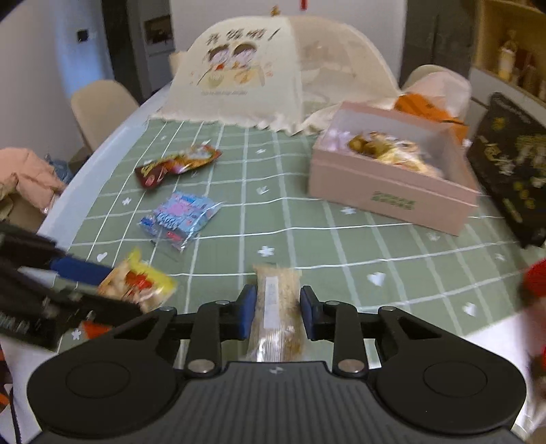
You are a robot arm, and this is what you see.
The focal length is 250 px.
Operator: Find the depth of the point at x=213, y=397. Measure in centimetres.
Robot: 4.4 centimetres
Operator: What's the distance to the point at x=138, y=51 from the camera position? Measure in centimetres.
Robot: 273.3 centimetres
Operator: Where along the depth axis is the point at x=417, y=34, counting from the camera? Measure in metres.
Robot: 1.255 metres
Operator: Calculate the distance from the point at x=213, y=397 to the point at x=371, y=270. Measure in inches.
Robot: 8.4 inches
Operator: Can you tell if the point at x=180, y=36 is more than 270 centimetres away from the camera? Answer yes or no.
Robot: no
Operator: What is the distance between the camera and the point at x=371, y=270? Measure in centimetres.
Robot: 23.0 centimetres
